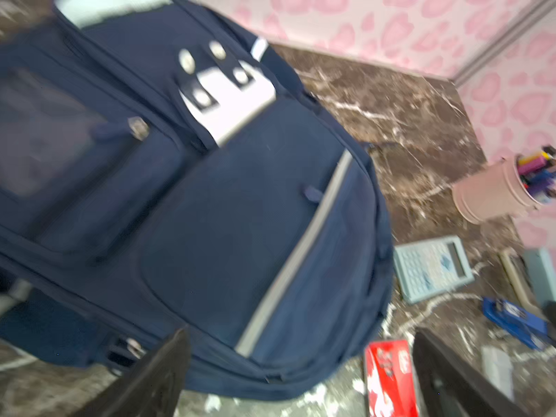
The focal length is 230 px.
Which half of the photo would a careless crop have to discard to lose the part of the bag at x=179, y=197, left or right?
left
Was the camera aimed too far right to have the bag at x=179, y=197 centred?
yes
